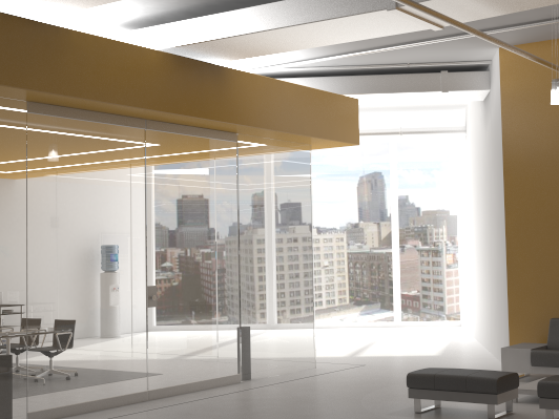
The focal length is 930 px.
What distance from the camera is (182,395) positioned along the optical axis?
11231 mm

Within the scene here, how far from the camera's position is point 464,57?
44.5 ft

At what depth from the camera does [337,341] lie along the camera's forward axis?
17.7 metres

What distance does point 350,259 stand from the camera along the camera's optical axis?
69.2ft

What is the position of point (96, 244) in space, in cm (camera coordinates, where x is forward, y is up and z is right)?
(1034, -38, -201)

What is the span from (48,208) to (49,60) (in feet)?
5.16

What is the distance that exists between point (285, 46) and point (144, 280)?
316 cm

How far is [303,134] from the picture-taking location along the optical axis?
41.9 feet

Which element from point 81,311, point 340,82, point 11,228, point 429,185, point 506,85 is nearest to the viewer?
point 11,228

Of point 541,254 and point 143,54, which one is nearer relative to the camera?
point 143,54

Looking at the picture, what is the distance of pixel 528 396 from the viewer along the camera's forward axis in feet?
34.2

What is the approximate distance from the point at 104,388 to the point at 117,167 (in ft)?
8.07

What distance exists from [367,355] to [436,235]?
638 centimetres

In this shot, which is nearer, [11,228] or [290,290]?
[11,228]

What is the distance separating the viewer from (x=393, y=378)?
1225 cm

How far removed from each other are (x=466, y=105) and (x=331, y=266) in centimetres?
518

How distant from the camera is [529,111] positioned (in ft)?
41.6

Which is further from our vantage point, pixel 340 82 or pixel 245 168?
pixel 340 82

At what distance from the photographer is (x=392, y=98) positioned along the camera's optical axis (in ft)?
48.2

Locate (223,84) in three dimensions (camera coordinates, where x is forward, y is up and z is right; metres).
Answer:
(11.44, 1.53, -0.69)

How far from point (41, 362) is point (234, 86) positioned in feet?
13.5

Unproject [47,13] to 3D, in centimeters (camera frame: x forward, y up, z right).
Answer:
(936, 196, -231)

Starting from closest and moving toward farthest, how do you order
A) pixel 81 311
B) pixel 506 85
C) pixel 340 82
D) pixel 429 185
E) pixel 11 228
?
pixel 11 228, pixel 81 311, pixel 506 85, pixel 340 82, pixel 429 185
